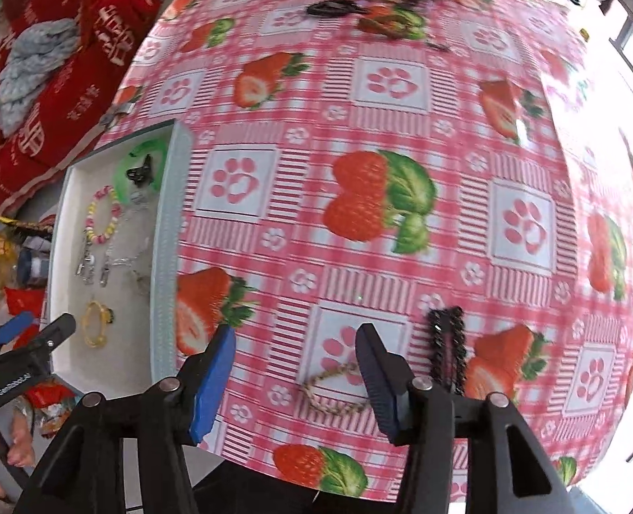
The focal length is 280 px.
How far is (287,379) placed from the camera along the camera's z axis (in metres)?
0.20

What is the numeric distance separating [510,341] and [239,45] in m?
0.42

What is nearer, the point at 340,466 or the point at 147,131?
the point at 340,466

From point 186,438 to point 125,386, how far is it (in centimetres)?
24.7

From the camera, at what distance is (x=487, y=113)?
0.20 m

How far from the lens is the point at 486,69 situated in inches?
8.09

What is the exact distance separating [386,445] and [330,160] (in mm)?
236

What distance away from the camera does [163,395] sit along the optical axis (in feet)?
0.21

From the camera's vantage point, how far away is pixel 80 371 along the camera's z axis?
236mm

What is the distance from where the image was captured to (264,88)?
245 mm

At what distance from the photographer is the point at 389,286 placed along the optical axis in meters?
0.20

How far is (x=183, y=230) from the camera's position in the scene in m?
0.24

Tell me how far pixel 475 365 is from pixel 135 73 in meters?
0.57

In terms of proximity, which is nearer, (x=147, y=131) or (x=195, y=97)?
(x=147, y=131)

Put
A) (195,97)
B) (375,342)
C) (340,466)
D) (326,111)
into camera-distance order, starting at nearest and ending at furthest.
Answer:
(375,342)
(340,466)
(326,111)
(195,97)

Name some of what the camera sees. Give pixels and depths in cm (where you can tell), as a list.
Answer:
- black hair clip (447, 345): 17.7 cm
- tray (166, 233): 21.2 cm
- brown braided bracelet (333, 388)
- strawberry-print tablecloth (392, 143): 21.3 cm

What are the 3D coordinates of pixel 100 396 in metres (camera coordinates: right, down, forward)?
(-0.067, 0.044, 0.059)

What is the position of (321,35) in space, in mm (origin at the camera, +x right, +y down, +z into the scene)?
(12, -255, 245)
